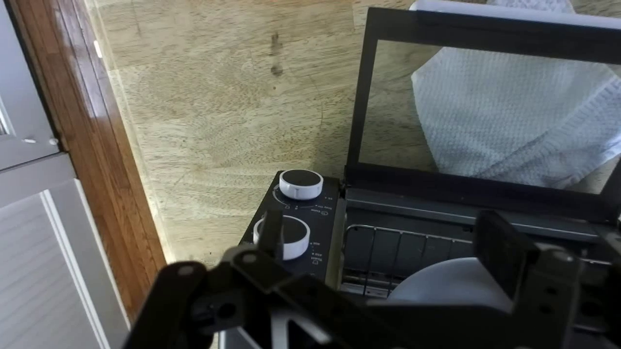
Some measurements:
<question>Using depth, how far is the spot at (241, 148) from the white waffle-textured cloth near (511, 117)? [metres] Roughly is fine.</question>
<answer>0.29 m</answer>
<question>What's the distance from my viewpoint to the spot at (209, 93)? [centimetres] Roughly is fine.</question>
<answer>40 cm</answer>
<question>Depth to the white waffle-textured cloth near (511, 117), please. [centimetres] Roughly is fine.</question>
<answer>35 cm</answer>
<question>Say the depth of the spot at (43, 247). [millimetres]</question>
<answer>1326 mm</answer>
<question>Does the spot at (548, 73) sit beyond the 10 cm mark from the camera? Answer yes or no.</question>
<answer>yes</answer>
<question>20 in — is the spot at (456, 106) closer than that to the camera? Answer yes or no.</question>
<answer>yes</answer>
